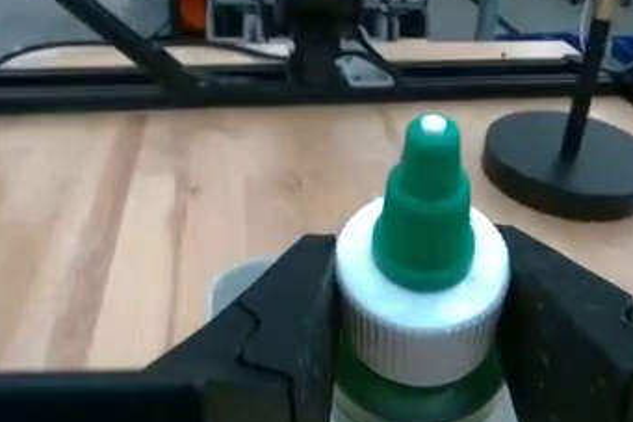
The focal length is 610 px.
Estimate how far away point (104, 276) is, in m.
0.41
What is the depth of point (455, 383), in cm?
9.2
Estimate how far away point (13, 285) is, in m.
0.39
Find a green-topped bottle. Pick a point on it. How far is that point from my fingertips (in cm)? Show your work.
Where the fingertips would meet: pixel (414, 249), depth ~ 10.9 cm
Green-topped bottle: pixel (420, 246), depth ~ 8.3 cm
Ahead = object depth - fingertip depth = 8.3 - 10.9 = -2.6 cm
Right of the fingertips ~ -0.2 cm
Down from the fingertips ~ -0.5 cm
Straight-line distance = sqrt(ahead**2 + right**2 + down**2) = sqrt((-2.6)**2 + (-0.2)**2 + (-0.5)**2) = 2.7 cm
